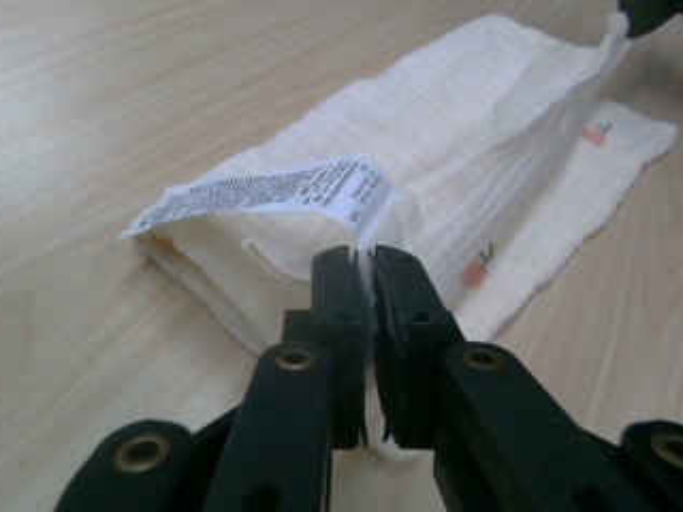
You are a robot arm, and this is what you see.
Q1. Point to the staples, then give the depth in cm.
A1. no staples in view

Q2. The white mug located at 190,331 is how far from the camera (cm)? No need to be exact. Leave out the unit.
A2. not in the image

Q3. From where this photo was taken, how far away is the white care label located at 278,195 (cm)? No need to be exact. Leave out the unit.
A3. 13

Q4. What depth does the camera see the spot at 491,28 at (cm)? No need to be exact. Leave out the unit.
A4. 29

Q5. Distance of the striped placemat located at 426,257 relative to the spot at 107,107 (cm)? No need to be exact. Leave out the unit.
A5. not visible

